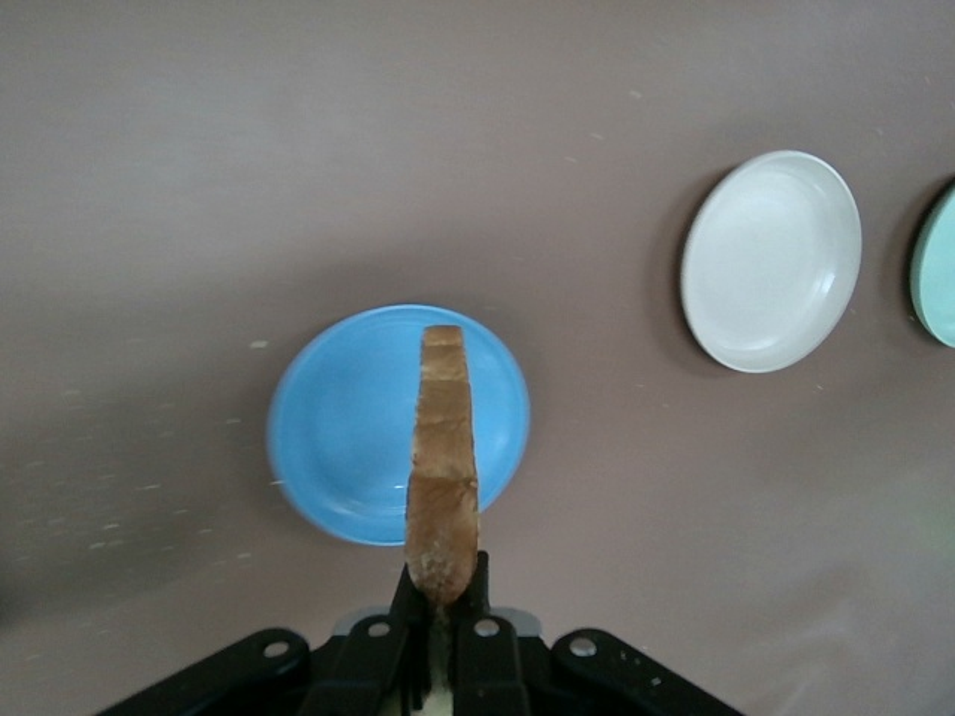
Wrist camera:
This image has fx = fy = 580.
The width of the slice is 0.6 inches.
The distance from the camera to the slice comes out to 5.1 inches.
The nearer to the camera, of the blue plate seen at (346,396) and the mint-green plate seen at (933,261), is the blue plate.
